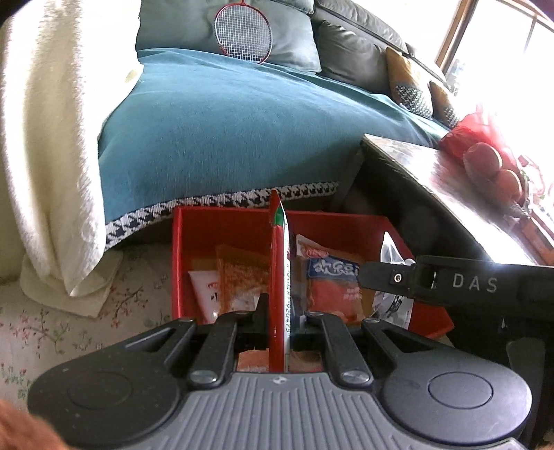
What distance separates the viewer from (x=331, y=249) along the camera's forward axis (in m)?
0.324

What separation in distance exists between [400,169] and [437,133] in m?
0.613

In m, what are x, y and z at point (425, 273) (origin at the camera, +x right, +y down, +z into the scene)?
(0.070, 0.016, 0.110)

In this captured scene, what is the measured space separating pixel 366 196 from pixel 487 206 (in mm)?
275

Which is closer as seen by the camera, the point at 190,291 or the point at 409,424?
the point at 409,424

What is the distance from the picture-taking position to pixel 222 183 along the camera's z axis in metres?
0.259

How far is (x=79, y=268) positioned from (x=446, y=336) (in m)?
0.456

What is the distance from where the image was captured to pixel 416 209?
1.034ft

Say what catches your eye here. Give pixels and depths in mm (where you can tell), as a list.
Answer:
- tabletop [426,163]: 385 mm
- window [502,38]
- white throw [45,138]

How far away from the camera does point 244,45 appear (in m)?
0.589

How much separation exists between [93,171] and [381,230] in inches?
13.71

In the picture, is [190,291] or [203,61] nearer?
[190,291]

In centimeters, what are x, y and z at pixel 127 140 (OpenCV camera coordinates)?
(-14.1, -9.3, 19.6)

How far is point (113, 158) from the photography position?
18.7cm

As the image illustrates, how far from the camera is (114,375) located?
0.170ft

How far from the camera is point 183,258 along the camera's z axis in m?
0.279

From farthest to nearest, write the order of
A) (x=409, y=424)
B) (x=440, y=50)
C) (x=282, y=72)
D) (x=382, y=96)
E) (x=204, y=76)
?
(x=440, y=50)
(x=382, y=96)
(x=282, y=72)
(x=204, y=76)
(x=409, y=424)

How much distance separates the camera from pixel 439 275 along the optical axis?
104 mm
